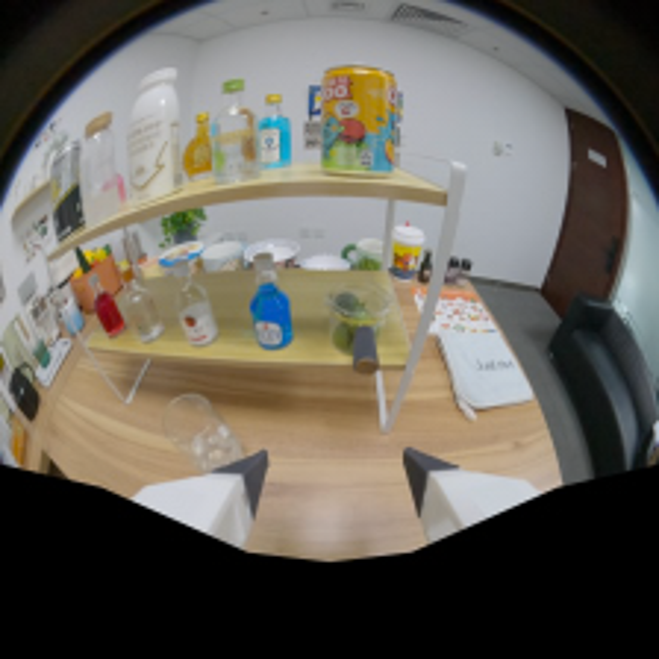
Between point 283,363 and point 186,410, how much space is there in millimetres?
132

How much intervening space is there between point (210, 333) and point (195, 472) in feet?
0.706

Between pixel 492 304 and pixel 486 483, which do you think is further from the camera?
pixel 492 304

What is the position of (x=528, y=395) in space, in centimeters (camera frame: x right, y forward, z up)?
(38.5, 37.5, -12.5)

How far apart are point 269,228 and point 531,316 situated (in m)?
2.470

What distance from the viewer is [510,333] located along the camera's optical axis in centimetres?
164.2

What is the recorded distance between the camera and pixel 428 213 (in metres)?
1.834

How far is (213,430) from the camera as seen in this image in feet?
0.739

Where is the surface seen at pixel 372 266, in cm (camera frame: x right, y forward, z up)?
(11.0, 64.5, 16.9)

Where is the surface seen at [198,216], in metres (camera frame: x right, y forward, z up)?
(-0.773, 1.264, 0.680)

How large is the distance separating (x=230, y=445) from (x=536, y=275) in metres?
3.103

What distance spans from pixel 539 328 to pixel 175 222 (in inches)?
112.97

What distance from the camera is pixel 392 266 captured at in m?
0.683

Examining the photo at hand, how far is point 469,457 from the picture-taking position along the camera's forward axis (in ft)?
1.039

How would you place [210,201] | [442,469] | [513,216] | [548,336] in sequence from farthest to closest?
[513,216]
[548,336]
[210,201]
[442,469]

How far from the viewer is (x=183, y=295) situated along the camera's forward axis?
0.752 feet

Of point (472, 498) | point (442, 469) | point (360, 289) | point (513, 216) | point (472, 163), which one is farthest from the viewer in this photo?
point (513, 216)

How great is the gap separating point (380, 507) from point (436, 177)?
210.9cm

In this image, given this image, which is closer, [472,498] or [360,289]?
[472,498]

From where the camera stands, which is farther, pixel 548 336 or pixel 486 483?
pixel 548 336

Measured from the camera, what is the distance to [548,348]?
1.466m

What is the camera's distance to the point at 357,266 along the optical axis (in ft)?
2.196

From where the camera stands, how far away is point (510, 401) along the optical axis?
369mm
